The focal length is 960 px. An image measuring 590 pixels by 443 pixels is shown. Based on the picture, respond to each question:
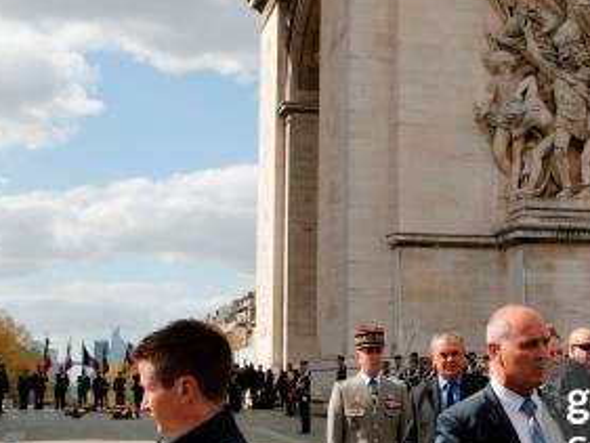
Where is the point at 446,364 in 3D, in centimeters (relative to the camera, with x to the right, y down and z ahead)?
(93, 88, 580)

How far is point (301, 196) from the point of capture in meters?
24.2

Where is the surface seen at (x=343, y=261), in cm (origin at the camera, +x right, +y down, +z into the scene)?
(87, 71, 1711)

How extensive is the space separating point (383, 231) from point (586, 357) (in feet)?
34.5

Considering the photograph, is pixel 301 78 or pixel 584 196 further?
pixel 301 78

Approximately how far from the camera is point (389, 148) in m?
17.3

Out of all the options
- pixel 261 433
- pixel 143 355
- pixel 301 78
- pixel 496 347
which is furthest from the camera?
pixel 301 78

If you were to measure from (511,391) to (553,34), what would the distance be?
15277mm

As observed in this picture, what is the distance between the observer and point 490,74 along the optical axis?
17.5 m

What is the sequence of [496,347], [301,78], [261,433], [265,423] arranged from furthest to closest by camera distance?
1. [301,78]
2. [265,423]
3. [261,433]
4. [496,347]

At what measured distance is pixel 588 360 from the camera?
6.57 metres

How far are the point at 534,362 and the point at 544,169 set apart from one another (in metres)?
14.2

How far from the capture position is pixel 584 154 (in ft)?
55.3

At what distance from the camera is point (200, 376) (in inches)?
105

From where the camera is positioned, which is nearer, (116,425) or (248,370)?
(116,425)

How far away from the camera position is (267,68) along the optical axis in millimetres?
27220

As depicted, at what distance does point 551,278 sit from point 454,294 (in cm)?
171

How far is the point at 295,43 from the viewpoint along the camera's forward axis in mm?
24746

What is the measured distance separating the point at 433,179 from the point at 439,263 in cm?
154

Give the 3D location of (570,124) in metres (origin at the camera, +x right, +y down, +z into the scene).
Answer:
(4.95, -1.76, 16.94)

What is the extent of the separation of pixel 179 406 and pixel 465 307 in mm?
14267

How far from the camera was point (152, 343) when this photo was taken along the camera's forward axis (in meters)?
2.72

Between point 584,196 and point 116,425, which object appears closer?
point 584,196
